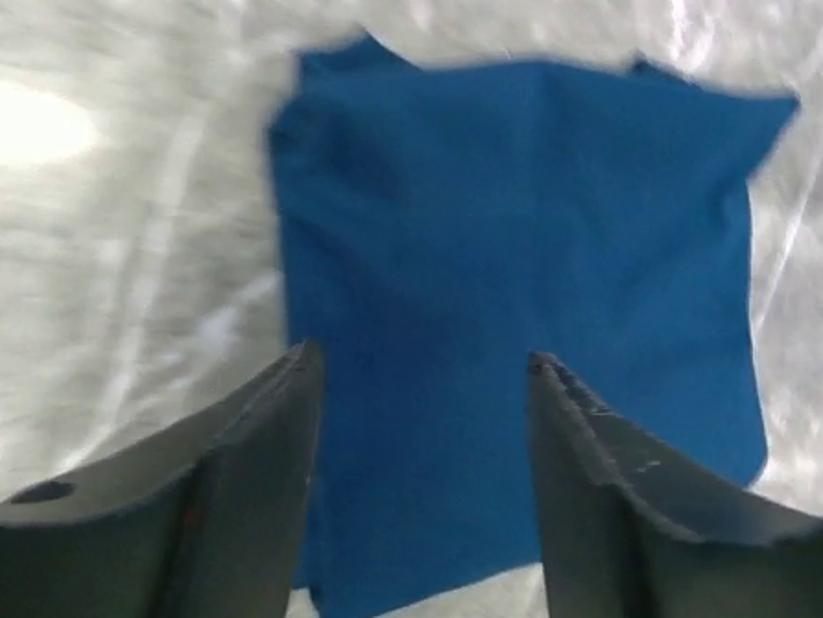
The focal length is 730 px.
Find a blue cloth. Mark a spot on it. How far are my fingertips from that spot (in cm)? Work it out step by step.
Where the fingertips would meet: at (422, 365), depth ≈ 14.9 cm
Blue cloth: at (484, 214), depth ≈ 27.5 cm
Ahead = object depth − fingertip depth = 27.5 − 14.9 = 12.6 cm
Right of the fingertips ≈ 1.8 cm
Down from the fingertips ≈ -4.2 cm
Straight-line distance = √(ahead² + right² + down²) = √(12.6² + 1.8² + (-4.2)²) = 13.4 cm
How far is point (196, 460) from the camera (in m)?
0.087
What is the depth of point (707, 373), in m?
0.356
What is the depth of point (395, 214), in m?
0.261
